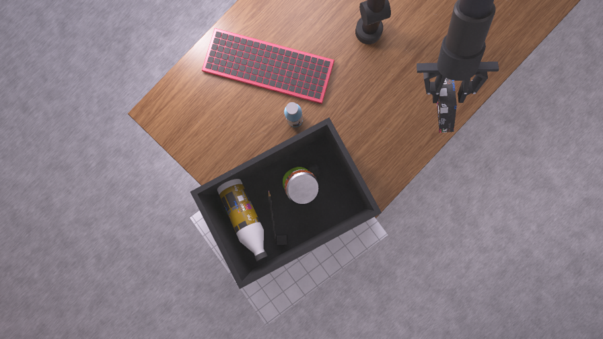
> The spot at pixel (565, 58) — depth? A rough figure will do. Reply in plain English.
Roughly 196 centimetres from the viewpoint.
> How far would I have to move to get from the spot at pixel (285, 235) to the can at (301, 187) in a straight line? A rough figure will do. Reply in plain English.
About 17 centimetres.
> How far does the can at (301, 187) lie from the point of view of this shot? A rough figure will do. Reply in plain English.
Maybe 100 centimetres.
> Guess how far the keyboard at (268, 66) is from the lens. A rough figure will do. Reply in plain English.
It's about 115 centimetres away.
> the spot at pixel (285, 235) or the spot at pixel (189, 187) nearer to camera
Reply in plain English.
The spot at pixel (285, 235) is in front.
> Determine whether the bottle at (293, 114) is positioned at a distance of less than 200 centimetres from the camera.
yes
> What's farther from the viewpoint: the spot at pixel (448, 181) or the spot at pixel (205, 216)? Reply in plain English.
The spot at pixel (448, 181), I'd say.
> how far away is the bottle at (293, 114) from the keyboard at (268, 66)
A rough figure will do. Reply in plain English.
Close to 22 centimetres.
